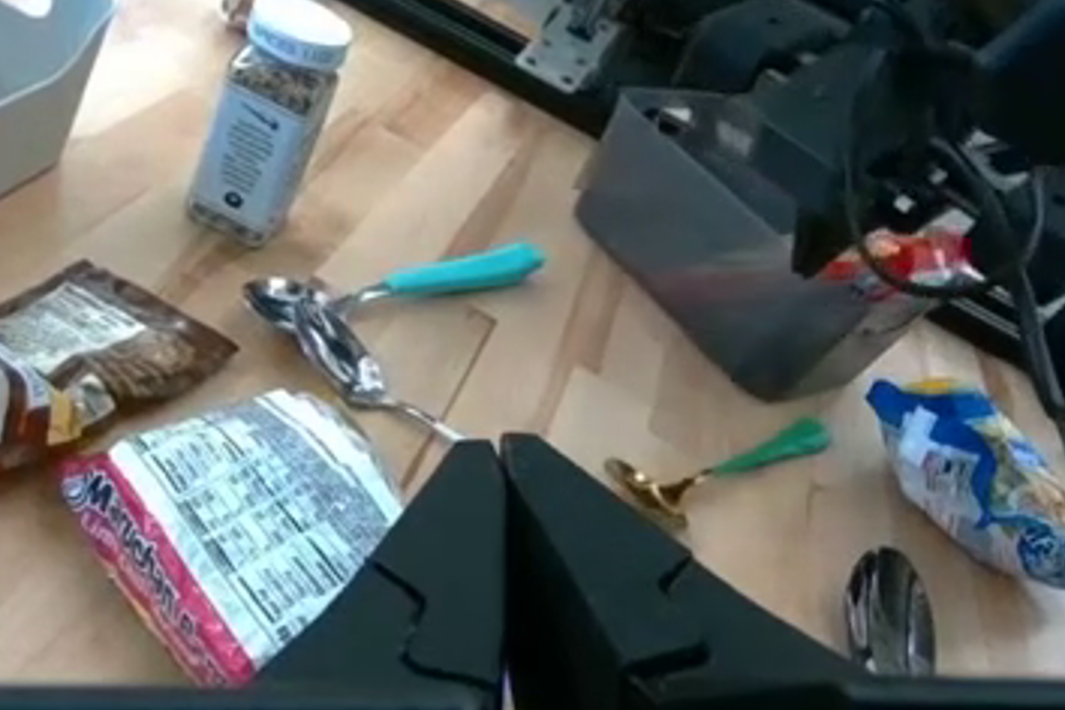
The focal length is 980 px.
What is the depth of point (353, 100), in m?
0.62
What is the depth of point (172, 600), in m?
0.27
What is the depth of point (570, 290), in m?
0.54
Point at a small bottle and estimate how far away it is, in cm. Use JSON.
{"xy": [284, 73], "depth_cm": 41.1}
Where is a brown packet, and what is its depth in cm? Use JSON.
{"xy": [82, 353], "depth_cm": 35.1}
